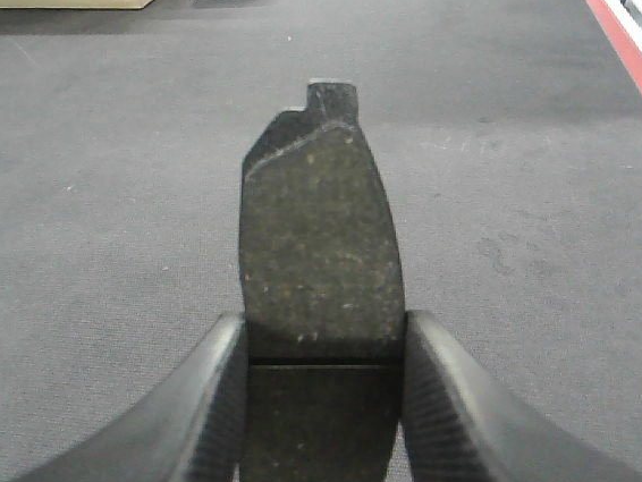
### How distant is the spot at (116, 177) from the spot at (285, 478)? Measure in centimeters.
~51.7 centimeters.

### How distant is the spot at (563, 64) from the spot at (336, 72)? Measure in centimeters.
~28.7 centimeters.

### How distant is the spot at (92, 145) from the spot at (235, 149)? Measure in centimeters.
~16.8 centimeters.

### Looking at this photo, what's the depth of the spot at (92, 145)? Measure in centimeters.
~64.0 centimeters.

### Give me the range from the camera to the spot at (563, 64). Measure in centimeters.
~70.2 centimeters.

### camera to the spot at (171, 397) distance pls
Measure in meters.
~0.085 meters.

